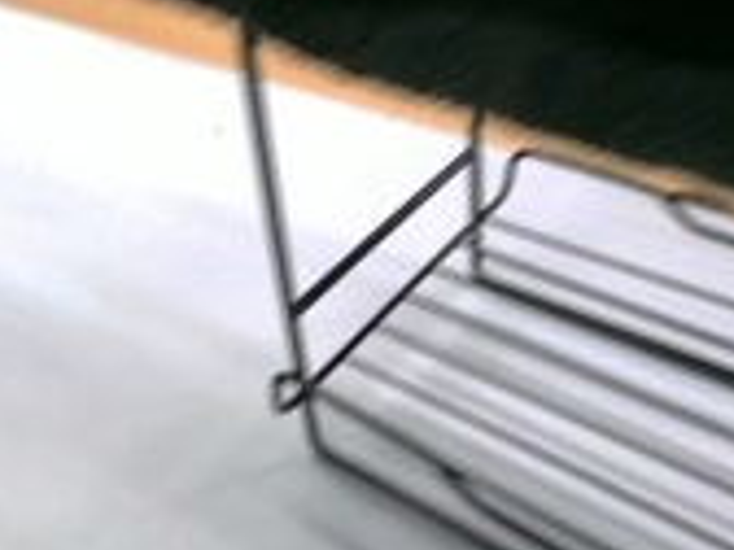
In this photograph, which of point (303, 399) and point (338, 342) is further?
point (338, 342)

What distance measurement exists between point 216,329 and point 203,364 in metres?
0.020

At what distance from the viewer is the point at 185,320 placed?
381mm

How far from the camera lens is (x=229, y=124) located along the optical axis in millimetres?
493

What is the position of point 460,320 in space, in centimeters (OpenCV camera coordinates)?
(3.5, 1.7, 37.0)

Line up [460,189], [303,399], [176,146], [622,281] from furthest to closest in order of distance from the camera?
[176,146]
[460,189]
[622,281]
[303,399]

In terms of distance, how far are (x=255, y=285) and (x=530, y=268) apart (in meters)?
0.112

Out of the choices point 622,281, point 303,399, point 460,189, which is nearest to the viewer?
point 303,399

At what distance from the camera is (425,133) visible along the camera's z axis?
0.474 m

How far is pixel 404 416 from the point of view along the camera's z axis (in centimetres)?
33.7

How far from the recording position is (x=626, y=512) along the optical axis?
30.3cm

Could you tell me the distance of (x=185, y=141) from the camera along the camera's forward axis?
1.587 feet

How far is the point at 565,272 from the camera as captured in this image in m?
0.388

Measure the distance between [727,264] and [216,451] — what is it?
211 millimetres

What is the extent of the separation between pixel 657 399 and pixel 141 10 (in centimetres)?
45.7

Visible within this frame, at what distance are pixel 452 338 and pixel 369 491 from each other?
7.5 cm

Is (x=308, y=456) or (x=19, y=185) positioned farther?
(x=19, y=185)

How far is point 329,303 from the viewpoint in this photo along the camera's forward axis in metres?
0.382

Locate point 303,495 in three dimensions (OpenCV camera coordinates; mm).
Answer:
(-21, 72, 315)

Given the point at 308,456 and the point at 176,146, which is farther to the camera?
the point at 176,146

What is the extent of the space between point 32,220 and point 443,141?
20.1cm

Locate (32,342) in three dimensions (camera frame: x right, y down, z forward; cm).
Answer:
(-13.6, 2.8, 37.7)

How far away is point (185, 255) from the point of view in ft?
1.355
